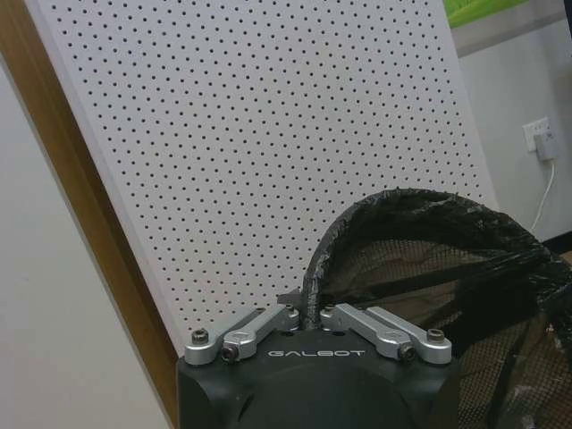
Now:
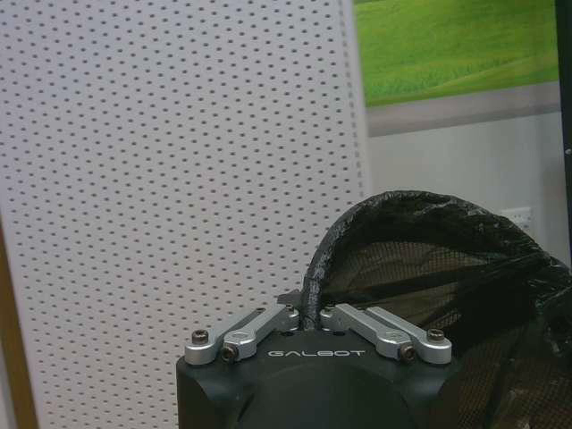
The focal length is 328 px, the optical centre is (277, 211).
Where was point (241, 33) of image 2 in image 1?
out of view
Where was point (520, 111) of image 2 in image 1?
[524, 27]
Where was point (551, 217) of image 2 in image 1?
[566, 122]
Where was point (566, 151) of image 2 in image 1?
out of view
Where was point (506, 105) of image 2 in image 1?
[510, 24]
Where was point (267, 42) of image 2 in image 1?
out of view
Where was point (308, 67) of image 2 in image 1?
[399, 4]
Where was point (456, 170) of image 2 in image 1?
[476, 97]
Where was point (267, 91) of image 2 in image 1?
[365, 35]
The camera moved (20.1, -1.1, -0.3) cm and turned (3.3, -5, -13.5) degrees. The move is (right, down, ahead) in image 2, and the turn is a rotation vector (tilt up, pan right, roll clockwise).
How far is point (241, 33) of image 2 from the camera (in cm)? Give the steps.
Match in image 1: out of view, so can't triangulate
Depth ~ 40.0 cm
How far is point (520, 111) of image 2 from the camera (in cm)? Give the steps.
Match in image 1: (524, 27)
Lens distortion: small
With the camera's turn undone = (524, 27) rotated by (-3.3, 5, 13.5) degrees = (602, 106)
Shift in x = 602 - 520 = 82 px
Pixels from centre = 602 - 277 = 325 px
Depth = (focal length * move right - pixels from centre * move ahead) / shift = (328 * 20.1 - 325 * (-0.3)) / 82 = (6592.8 - (-97.5)) / 82 = 6690.3 / 82 = 81.6 cm
